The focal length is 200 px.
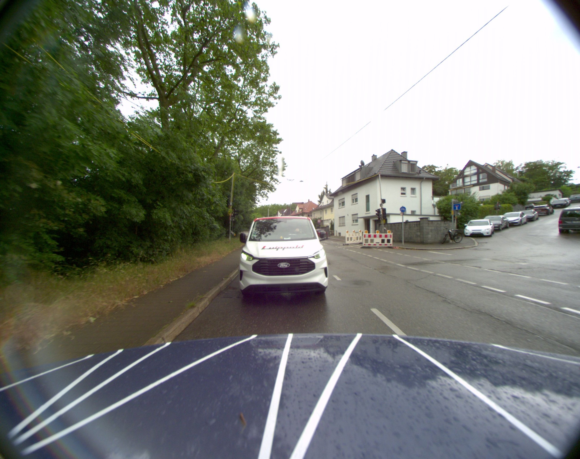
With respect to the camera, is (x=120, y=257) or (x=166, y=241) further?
(x=166, y=241)

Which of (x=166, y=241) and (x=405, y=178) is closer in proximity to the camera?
(x=166, y=241)

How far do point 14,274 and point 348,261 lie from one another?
32.2 feet

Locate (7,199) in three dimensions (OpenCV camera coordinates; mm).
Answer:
(-4425, -500, 3173)

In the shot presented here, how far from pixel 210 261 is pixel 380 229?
1694 cm

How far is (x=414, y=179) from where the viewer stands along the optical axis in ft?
83.3

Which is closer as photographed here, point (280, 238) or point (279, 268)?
point (279, 268)

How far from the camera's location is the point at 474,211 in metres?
21.3

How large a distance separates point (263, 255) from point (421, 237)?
15.0m

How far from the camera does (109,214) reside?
205 inches

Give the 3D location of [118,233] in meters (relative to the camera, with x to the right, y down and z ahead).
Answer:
(-5.23, 0.06, 6.18)

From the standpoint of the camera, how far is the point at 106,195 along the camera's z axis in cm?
539

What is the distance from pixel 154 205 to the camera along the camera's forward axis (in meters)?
6.70

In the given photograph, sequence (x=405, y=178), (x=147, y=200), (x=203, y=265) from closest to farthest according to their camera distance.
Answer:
(x=147, y=200) < (x=203, y=265) < (x=405, y=178)

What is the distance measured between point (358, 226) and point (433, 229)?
45.8 ft

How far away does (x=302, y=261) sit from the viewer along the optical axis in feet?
13.1

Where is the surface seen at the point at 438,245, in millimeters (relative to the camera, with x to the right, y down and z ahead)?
(10237, 970, 14180)

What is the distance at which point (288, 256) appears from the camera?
4.19 metres

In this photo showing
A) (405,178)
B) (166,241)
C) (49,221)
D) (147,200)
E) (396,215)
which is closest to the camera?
(49,221)

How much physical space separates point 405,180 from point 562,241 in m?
14.2

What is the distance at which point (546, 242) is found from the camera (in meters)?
13.4

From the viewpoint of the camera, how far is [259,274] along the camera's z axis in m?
3.92

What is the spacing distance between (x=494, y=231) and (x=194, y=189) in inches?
1017
